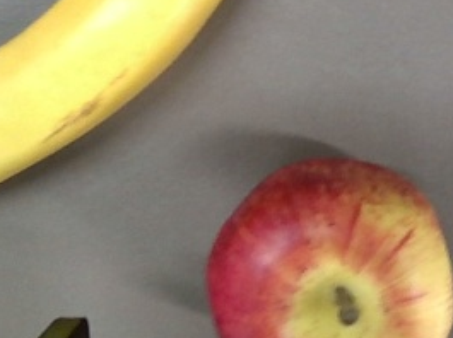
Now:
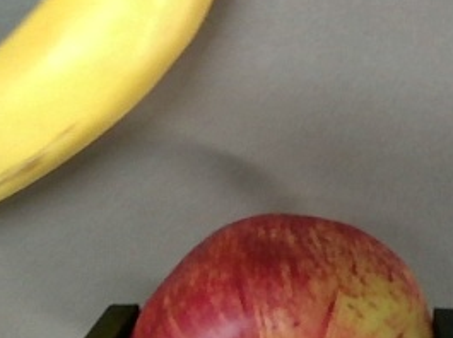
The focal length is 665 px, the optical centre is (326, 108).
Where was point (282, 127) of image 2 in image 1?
[311, 74]
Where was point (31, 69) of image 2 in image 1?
[86, 21]
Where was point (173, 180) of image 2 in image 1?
[213, 128]
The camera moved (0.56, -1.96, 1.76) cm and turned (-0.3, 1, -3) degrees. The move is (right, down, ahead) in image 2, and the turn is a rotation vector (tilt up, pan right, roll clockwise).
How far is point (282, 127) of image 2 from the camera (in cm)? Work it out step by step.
Match in image 1: (311, 74)
Lens distortion: small
Corrected for the turn = (311, 74) rotated by (0.3, -1, 3) degrees = (301, 69)
Shift in y = 69 − 127 = -58 px
Pixels from centre = 69 − 108 = -39 px
Depth = (focal length × move down − pixels from centre × move ahead) ÷ shift = (665 × (-1.96) − (-39) × 1.76) ÷ (-58) = (-1303.4 − (-68.64)) ÷ (-58) = -1234.76 ÷ (-58) = 21.3 cm
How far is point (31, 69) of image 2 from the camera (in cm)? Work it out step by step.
Match in image 1: (86, 21)
Lens distortion: small
Corrected for the turn = (86, 21) rotated by (0.3, -1, 3) degrees = (78, 4)
Shift in y = 4 − 69 = -65 px
Pixels from centre = 4 − 108 = -104 px
Depth = (focal length × move down − pixels from centre × move ahead) ÷ shift = (665 × (-1.96) − (-104) × 1.76) ÷ (-65) = (-1303.4 − (-183.04)) ÷ (-65) = -1120.36 ÷ (-65) = 17.2 cm
